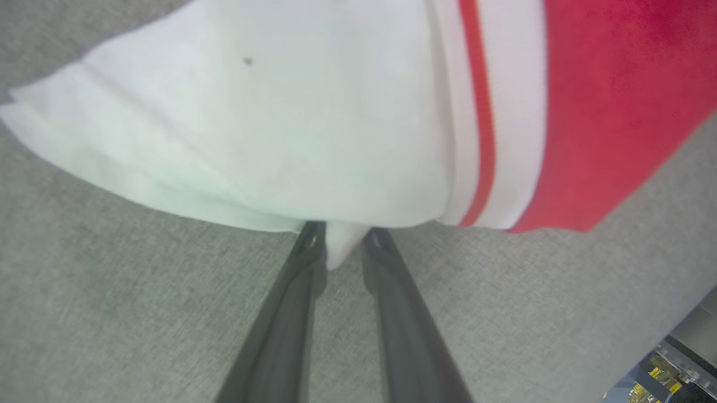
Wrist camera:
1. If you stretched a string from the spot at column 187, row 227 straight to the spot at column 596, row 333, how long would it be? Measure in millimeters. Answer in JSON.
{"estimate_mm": 178}
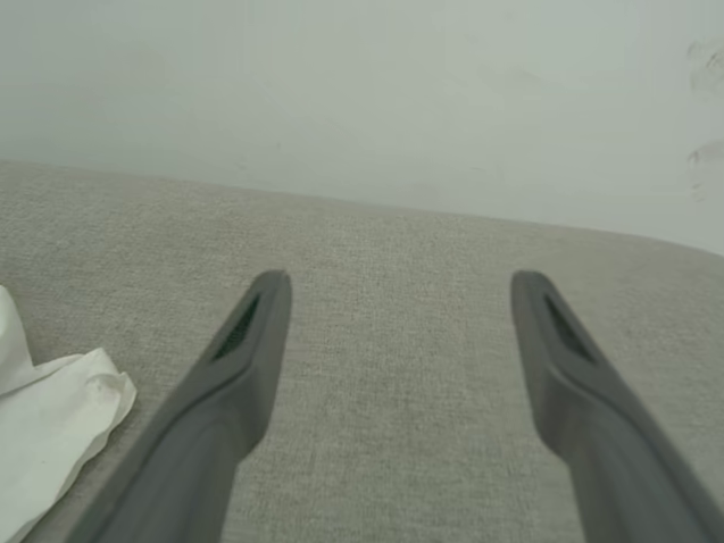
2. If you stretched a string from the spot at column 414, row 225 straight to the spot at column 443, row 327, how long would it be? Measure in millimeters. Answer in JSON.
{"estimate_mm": 119}
